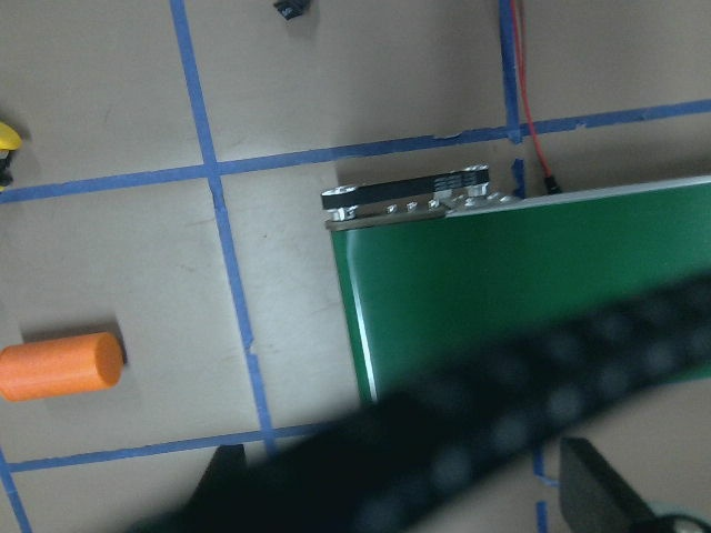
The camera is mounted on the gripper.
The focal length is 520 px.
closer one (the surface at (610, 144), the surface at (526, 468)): surface at (610, 144)
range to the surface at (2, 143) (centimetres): 38
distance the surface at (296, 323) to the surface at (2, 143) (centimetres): 26
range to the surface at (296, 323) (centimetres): 44
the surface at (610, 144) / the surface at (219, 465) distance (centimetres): 39
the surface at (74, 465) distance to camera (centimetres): 47
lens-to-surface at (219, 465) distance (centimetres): 13
